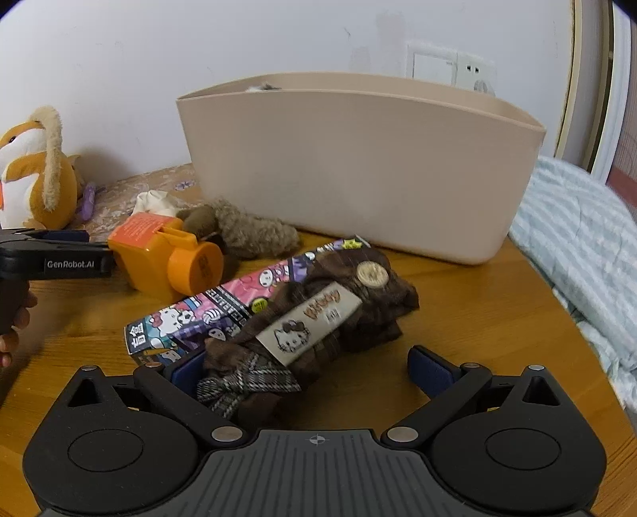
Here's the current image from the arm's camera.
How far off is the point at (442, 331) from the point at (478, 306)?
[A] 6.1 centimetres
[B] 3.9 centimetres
[B]
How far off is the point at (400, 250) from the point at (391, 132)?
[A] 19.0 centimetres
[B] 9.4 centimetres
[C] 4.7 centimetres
[B]
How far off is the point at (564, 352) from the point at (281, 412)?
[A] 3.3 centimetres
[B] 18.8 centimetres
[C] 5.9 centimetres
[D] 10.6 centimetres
[B]
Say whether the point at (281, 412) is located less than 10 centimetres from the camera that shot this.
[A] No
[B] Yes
[A]
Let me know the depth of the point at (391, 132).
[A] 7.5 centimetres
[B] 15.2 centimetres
[B]
